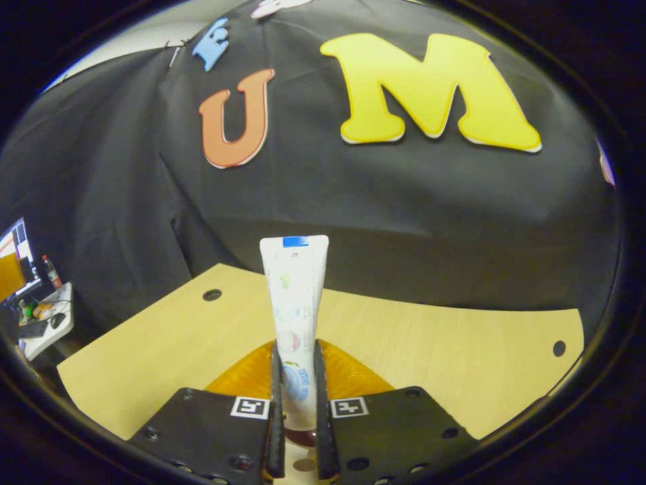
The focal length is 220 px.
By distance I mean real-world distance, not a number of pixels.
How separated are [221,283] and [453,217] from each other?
1.691ft

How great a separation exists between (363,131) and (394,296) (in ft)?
0.972

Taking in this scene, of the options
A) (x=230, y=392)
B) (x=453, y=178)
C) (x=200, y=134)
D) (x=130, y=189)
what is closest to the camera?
(x=230, y=392)

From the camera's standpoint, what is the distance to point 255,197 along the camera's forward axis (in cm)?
39.9

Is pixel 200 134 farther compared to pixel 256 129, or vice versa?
pixel 200 134

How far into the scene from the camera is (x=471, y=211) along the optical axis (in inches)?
8.85

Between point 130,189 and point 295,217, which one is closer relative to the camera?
point 295,217

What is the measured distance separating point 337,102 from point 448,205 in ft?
0.734

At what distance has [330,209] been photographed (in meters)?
0.316

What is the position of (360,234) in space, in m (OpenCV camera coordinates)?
(0.054, -0.013, 0.309)

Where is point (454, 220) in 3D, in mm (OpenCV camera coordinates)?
(170, -33, 241)

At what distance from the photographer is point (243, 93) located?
325 mm

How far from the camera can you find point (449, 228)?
0.248 m

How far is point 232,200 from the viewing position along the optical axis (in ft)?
1.429

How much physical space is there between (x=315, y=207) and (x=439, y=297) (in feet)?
0.847

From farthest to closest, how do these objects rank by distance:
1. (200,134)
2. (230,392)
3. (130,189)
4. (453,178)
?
(130,189) > (200,134) > (453,178) > (230,392)

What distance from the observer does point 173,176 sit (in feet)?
1.940

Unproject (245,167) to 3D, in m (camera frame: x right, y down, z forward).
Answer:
(-0.152, -0.172, 0.389)

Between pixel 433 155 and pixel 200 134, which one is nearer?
pixel 433 155

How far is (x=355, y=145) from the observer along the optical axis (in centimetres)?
27.0

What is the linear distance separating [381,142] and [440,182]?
98 millimetres

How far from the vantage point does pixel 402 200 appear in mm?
264

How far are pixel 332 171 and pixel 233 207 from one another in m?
0.254
